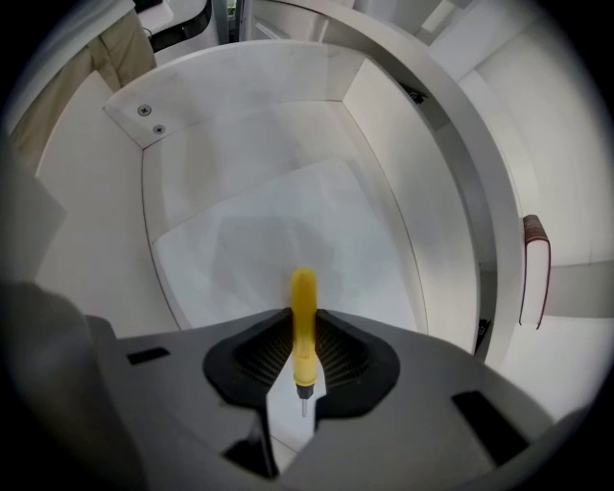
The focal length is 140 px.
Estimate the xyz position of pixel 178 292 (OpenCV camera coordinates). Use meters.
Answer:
(-0.111, 0.045, 0.098)

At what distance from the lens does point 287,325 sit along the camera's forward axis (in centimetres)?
10.0

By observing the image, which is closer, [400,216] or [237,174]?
[237,174]

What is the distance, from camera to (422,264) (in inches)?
5.97

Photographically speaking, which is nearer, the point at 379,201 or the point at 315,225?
the point at 315,225

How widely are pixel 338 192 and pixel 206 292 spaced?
151 mm

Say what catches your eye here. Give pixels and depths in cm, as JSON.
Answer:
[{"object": "small yellow screwdriver", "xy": [303, 322], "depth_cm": 10.5}, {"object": "white sheet", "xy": [287, 240], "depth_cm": 12.2}]

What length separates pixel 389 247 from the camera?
14.9 cm

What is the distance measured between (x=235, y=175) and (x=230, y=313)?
128mm

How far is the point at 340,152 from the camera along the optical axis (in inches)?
6.07

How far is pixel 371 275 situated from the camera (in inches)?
5.38

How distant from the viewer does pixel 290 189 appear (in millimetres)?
128

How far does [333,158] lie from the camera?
142mm

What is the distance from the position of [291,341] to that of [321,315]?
0.037 metres

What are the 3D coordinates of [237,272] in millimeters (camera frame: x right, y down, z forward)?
(-57, 26, 111)

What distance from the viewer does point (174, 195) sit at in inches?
4.46

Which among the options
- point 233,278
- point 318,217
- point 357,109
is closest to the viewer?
point 233,278

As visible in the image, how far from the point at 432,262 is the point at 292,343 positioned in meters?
0.172
